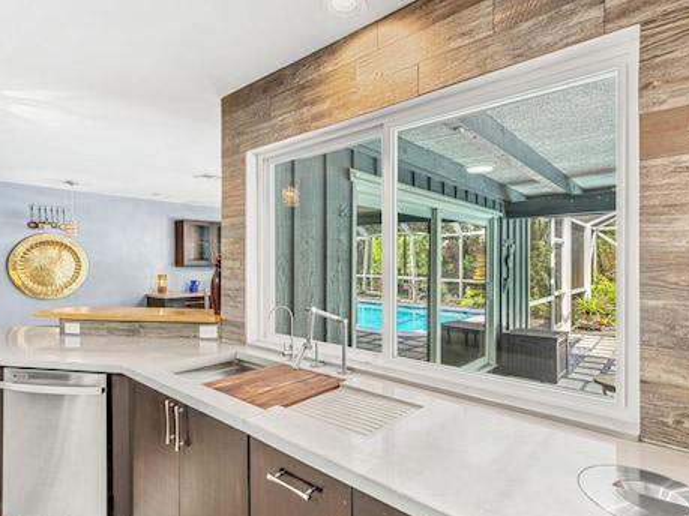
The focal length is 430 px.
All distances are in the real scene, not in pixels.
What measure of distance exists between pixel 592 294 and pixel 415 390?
2.28 ft

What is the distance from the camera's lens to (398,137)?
190 cm

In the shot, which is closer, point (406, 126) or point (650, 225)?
point (650, 225)

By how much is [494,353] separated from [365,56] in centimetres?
137

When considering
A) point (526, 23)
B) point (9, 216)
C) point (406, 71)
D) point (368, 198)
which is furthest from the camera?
point (9, 216)

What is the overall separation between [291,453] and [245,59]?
188 cm

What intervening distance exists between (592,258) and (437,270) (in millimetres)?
720

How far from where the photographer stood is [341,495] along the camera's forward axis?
1.04 m

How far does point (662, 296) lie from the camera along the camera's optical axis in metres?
1.14

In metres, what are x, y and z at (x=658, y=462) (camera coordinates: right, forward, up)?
(0.76, 1.04, -0.49)

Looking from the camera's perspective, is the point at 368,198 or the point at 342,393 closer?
the point at 342,393

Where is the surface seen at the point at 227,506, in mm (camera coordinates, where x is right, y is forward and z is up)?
(-385, 1382, -815)

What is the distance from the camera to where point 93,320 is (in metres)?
2.78

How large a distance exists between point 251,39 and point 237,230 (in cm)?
102

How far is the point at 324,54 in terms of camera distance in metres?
2.06

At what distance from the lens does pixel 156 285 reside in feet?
21.9

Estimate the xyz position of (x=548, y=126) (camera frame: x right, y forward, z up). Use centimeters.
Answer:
(73, 159, 47)

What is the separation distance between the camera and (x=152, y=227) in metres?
6.68

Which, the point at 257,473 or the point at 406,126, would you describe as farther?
the point at 406,126

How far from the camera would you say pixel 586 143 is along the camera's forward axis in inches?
57.8

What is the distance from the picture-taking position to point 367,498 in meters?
0.98

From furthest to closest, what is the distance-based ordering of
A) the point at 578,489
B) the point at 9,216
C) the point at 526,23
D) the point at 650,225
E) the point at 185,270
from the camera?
the point at 185,270, the point at 9,216, the point at 526,23, the point at 650,225, the point at 578,489

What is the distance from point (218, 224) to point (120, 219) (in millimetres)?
1585
